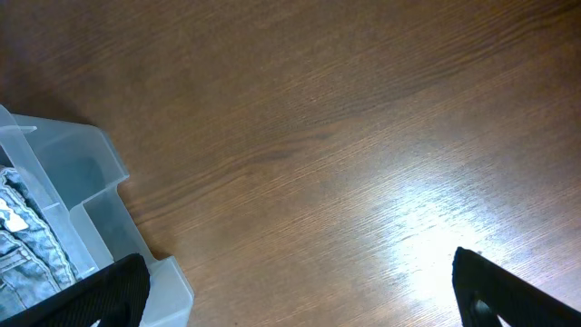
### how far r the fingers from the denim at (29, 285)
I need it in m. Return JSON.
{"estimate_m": 0.264}

